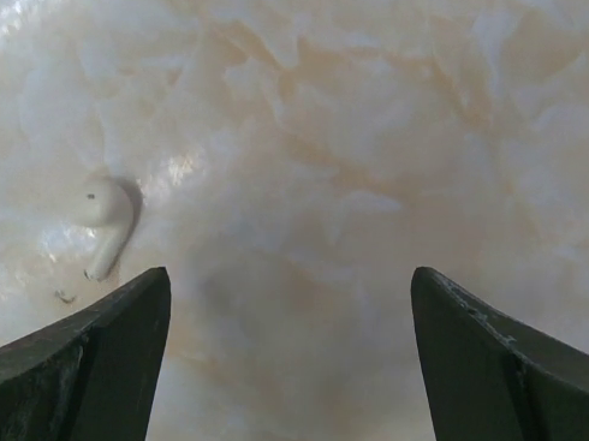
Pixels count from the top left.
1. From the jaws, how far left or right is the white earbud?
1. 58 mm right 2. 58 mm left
2
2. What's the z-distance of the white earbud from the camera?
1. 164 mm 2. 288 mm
1
